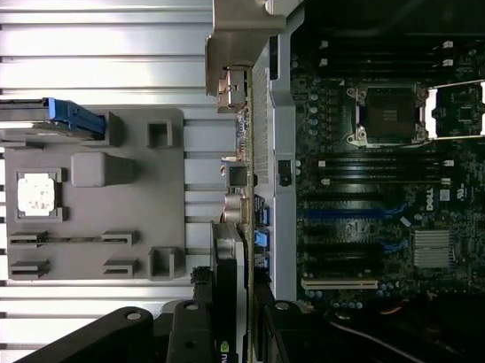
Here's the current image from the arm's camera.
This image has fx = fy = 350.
What depth does the camera see the CPU socket at? [centimetres]
The distance from the camera to the CPU socket is 40.8 centimetres.
Tell me how far into the scene the motherboard sits, measured from the camera. [centimetres]
Seen from the camera, the motherboard lies at a depth of 41.0 centimetres.
I need the actual distance from the CPU socket located at x=387, y=118 to the motherboard located at x=395, y=171, not the on-screen one. [centimetres]
A straight line from the CPU socket located at x=387, y=118 to the motherboard located at x=395, y=171 would be 6.3 centimetres long.
Jaw opening for the CPU socket? [centimetres]
The real width of the CPU socket is roughly 8.2 centimetres.
